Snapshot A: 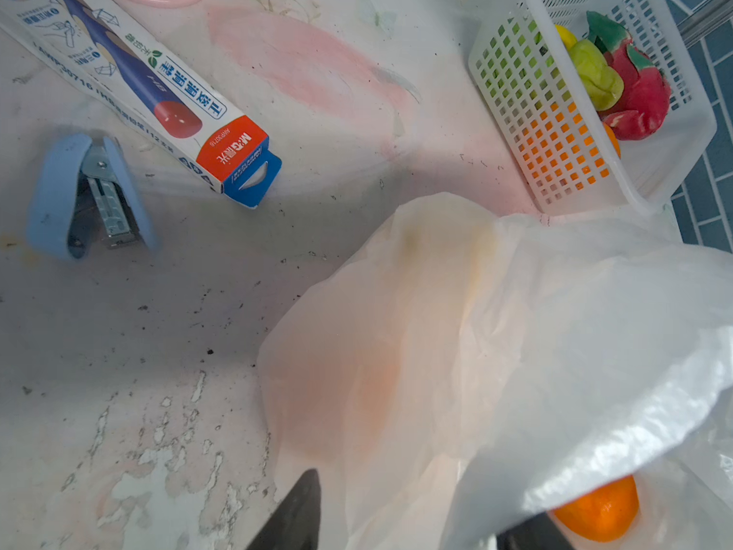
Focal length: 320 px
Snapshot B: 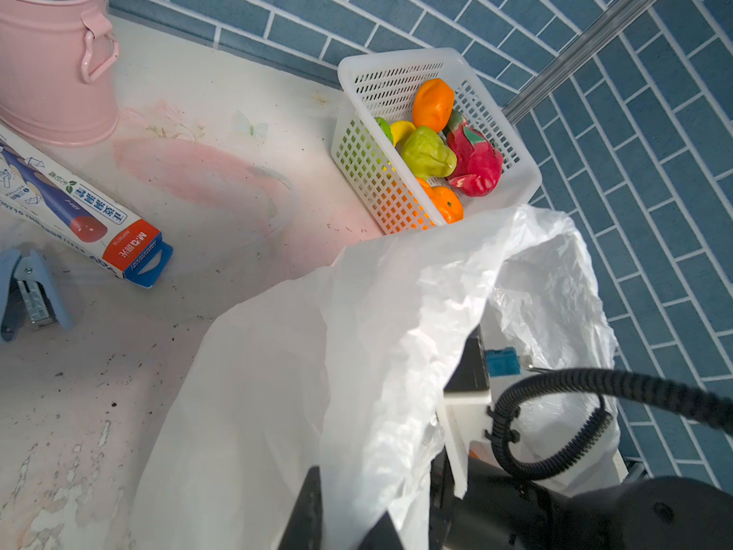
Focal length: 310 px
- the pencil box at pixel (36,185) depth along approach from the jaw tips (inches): 7.6
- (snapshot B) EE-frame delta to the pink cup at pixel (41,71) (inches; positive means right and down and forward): [-8.3, -4.8, 7.9]
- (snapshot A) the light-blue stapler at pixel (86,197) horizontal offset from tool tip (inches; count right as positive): -6.8
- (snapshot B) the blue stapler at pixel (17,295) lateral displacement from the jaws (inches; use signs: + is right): -9.1
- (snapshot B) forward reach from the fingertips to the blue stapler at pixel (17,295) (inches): 5.3
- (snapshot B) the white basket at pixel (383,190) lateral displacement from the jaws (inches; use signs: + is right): 2.3
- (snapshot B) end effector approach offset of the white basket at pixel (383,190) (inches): 13.4
